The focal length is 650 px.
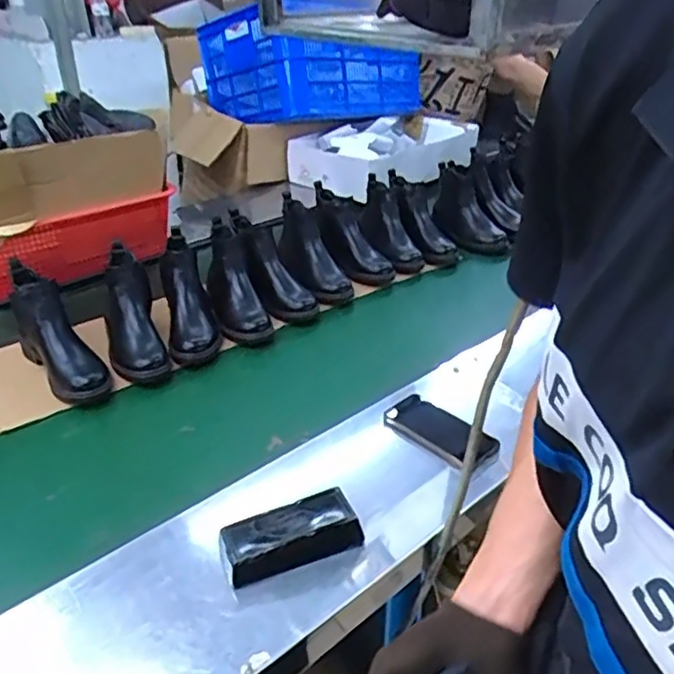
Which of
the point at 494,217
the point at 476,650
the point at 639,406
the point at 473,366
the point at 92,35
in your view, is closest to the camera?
the point at 639,406

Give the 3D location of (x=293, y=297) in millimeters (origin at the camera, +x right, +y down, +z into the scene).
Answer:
(-81, -73, 1191)

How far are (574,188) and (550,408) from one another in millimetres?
114

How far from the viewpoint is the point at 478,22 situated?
0.50 meters

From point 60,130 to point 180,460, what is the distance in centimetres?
75.4

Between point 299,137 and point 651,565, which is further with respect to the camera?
point 299,137

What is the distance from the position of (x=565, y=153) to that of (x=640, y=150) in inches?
1.88

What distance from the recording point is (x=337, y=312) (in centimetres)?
127.7

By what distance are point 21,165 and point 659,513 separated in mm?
1078

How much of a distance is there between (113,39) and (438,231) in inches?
41.39

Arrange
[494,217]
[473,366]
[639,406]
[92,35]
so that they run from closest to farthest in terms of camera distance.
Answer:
1. [639,406]
2. [473,366]
3. [494,217]
4. [92,35]

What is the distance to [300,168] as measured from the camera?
1740 millimetres

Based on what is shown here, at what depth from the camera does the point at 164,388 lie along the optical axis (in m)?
1.04

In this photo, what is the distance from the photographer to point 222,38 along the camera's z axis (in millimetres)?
1607

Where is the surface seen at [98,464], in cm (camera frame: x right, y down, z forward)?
(-33.9, 18.1, 92.0)

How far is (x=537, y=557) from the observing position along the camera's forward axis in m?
0.45

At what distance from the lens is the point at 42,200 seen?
1125 millimetres

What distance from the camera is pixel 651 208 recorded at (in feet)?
0.82

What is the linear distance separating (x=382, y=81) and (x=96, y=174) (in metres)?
0.94

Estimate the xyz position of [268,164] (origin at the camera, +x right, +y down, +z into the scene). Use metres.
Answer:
(-0.183, -0.461, 1.732)

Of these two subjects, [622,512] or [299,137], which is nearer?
[622,512]

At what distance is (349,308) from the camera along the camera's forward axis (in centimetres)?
128.7
